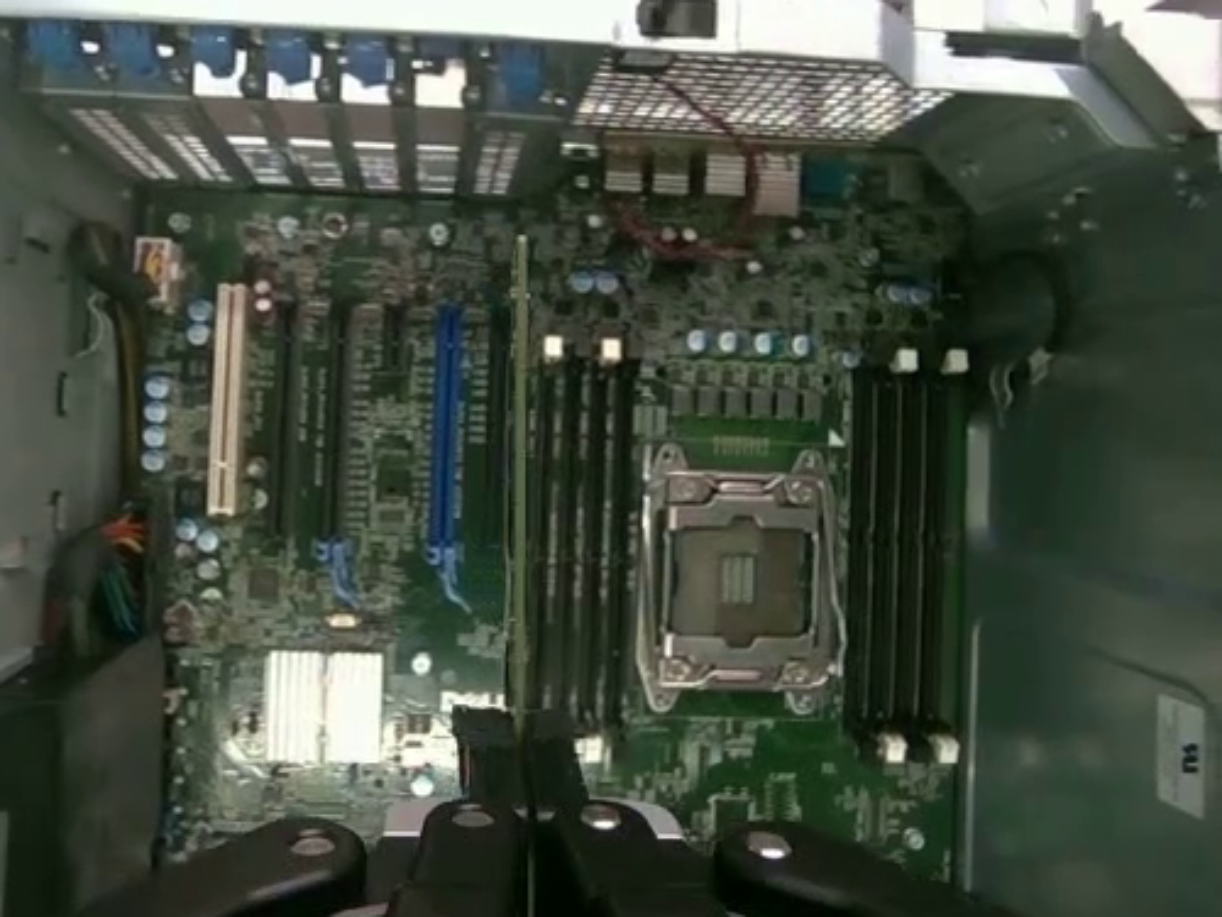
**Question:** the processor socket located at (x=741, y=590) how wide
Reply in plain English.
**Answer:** For the processor socket located at (x=741, y=590), the width is 7.7 cm.

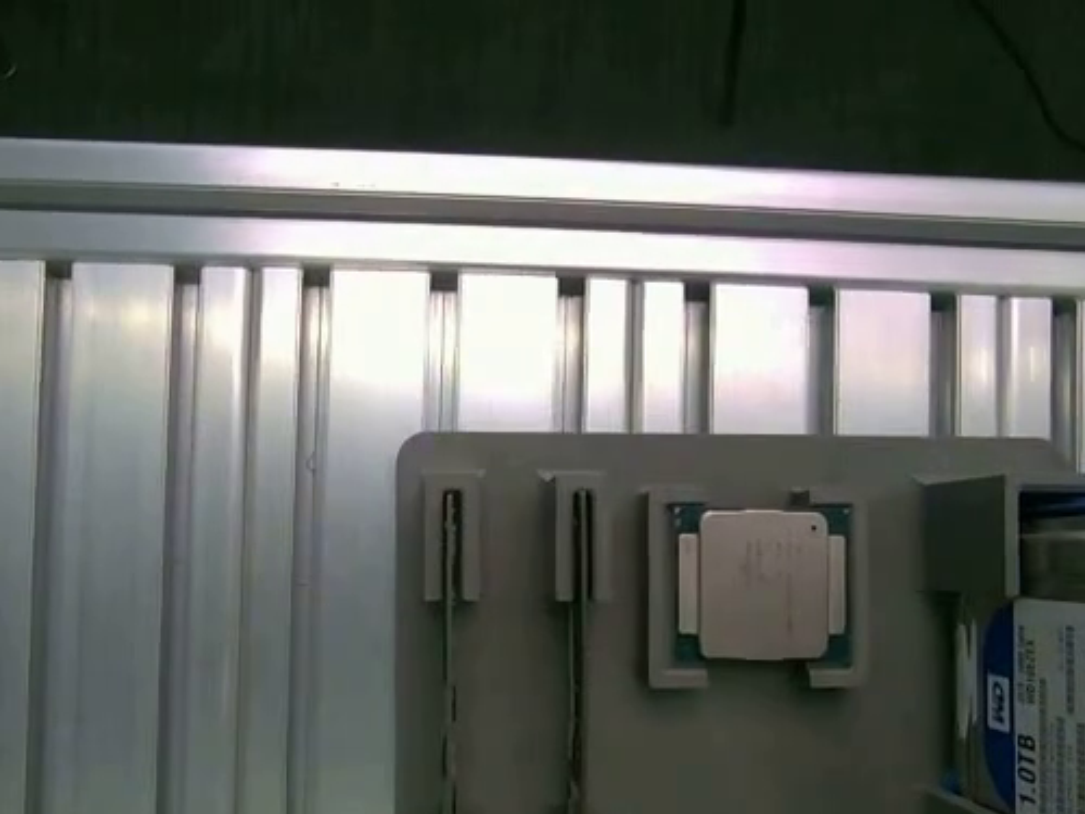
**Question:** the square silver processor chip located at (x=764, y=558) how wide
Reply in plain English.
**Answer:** For the square silver processor chip located at (x=764, y=558), the width is 3.7 cm.

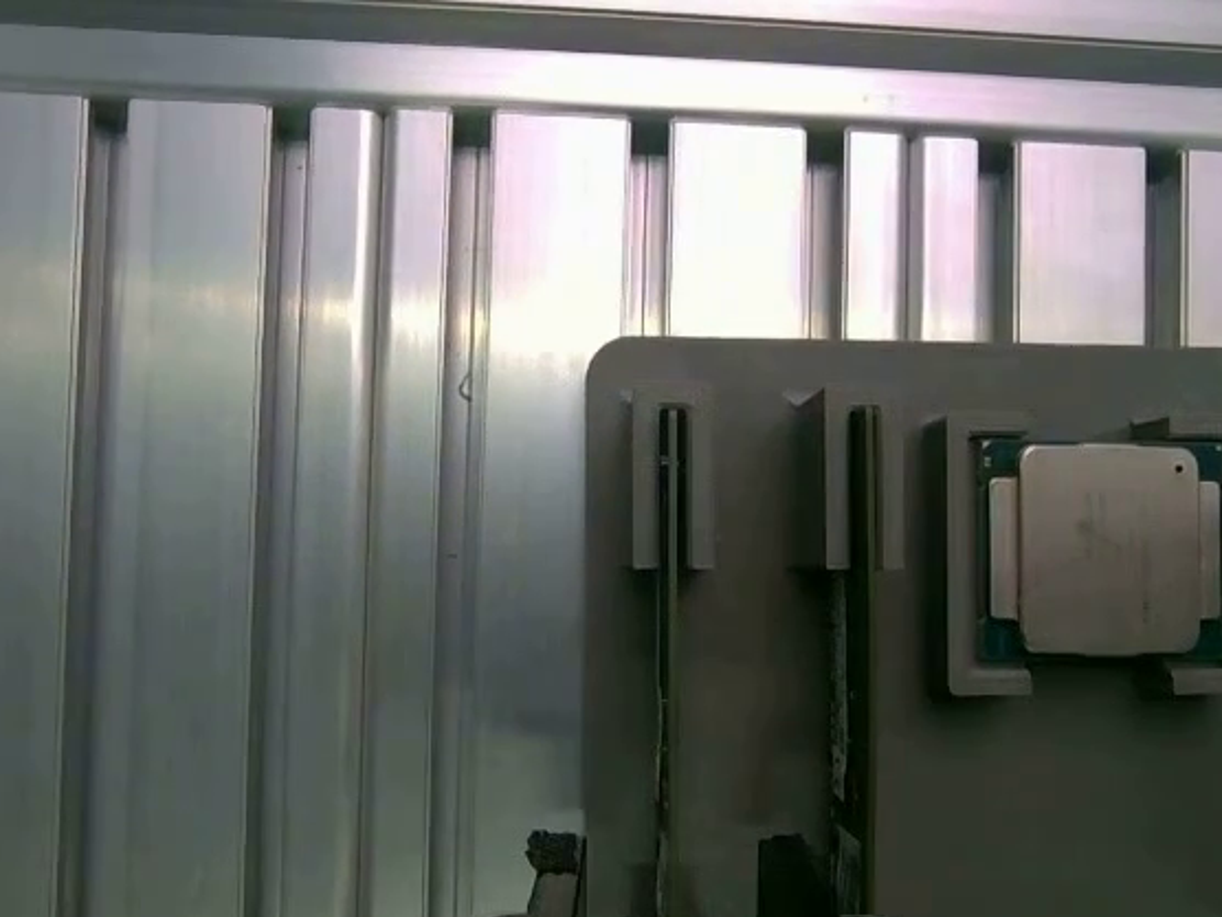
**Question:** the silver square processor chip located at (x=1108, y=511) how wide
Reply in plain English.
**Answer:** For the silver square processor chip located at (x=1108, y=511), the width is 3.8 cm.

